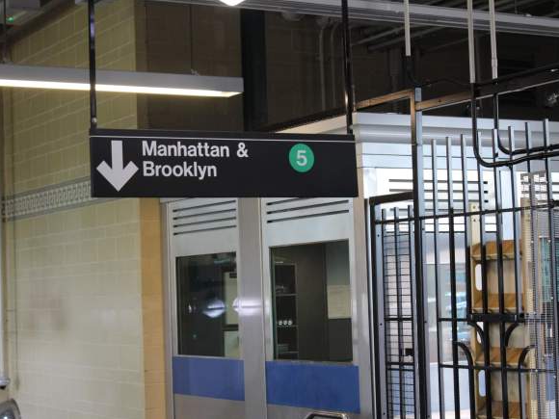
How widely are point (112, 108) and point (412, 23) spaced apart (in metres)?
3.10

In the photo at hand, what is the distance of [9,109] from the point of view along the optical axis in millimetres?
11216

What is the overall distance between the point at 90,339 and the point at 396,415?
371 cm

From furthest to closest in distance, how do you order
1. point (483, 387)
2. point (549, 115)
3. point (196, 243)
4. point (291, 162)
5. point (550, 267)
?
1. point (549, 115)
2. point (196, 243)
3. point (483, 387)
4. point (291, 162)
5. point (550, 267)

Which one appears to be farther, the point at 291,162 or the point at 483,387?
the point at 483,387

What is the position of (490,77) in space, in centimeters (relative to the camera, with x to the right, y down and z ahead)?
(196, -123, 990)

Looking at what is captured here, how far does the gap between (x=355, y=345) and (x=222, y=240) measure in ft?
5.81

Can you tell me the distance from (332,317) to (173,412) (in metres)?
2.26

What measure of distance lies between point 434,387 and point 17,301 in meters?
5.68

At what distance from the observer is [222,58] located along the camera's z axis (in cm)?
902

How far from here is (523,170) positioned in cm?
722

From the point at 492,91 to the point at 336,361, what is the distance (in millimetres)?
2795

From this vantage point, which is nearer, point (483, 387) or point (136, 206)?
point (483, 387)

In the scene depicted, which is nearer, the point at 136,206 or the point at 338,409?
the point at 338,409

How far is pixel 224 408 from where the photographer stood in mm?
8144

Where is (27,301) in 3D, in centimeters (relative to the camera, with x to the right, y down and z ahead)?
(-258, 95, 1076)

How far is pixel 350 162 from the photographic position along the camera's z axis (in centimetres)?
549

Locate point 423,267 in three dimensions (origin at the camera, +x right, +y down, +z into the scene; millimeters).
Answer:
(735, 295, 5407)

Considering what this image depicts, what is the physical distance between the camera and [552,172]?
293 inches

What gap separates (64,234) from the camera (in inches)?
394

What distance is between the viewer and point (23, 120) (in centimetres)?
1089

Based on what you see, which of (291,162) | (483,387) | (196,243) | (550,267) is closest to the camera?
(550,267)

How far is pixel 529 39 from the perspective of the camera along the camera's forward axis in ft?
34.1
